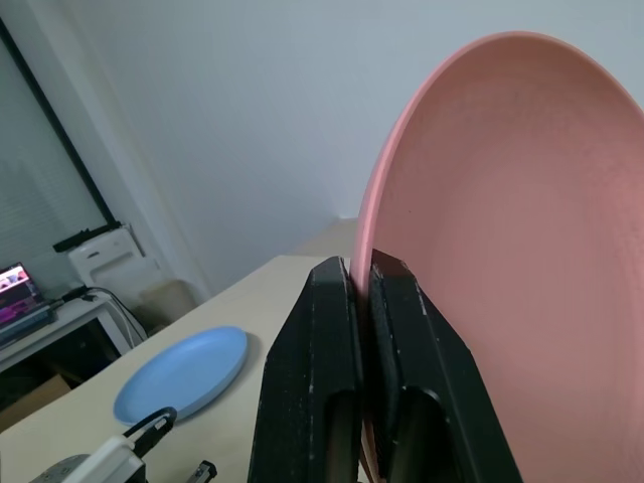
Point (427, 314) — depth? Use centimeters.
around 6.8 centimeters
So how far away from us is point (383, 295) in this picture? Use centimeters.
around 7.2 centimeters
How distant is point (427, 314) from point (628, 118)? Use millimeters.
around 153 millimeters
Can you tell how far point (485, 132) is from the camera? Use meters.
around 0.136 meters
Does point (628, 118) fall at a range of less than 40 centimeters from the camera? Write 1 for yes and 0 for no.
1
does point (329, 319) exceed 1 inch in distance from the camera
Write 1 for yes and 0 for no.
1
